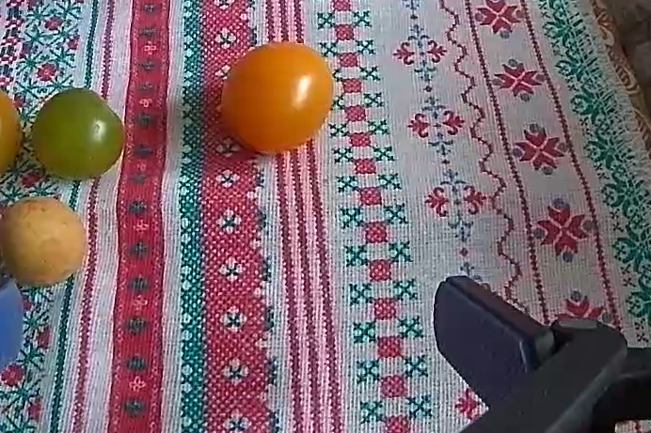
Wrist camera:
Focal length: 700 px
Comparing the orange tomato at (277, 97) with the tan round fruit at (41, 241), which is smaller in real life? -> The tan round fruit.
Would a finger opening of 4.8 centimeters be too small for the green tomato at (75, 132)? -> No.
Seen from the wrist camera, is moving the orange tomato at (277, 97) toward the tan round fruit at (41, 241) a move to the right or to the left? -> Left.
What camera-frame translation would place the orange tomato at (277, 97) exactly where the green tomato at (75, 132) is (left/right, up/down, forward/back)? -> Left 5.9 centimeters; down 1.0 centimeters; forward 0.4 centimeters.
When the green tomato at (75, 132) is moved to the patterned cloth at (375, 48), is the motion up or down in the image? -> Up.
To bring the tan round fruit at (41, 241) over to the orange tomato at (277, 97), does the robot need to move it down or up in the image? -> Up.
